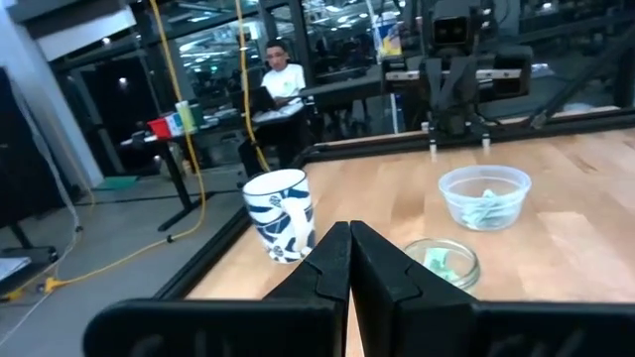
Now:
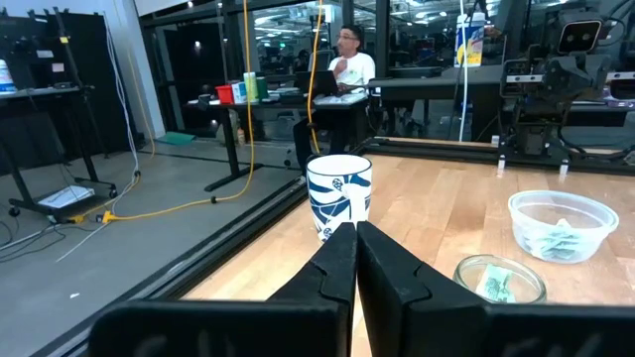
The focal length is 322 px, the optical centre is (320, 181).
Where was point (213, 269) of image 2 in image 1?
hidden
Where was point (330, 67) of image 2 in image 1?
[263, 83]
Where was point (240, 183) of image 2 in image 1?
[195, 216]
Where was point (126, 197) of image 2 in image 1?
[70, 258]
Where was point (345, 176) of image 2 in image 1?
[281, 191]
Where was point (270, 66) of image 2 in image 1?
[205, 91]
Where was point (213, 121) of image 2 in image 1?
[156, 157]
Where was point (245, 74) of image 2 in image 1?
[177, 105]
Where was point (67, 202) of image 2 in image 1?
[1, 278]
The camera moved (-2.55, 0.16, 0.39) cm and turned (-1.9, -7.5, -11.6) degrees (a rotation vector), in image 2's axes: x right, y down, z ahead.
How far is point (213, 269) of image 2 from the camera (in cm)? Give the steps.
Same point in image 1: hidden, so can't triangulate
Depth by eye ≈ 39.3 cm
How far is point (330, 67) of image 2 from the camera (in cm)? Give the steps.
Same point in image 1: (263, 83)
Lens distortion: small
With the camera's turn undone = (263, 83) rotated by (1.9, 7.5, 11.6) degrees = (327, 67)
Parallax in x = 327 − 330 = -3 px, too small to triangulate
Depth by eye ≈ 242.0 cm
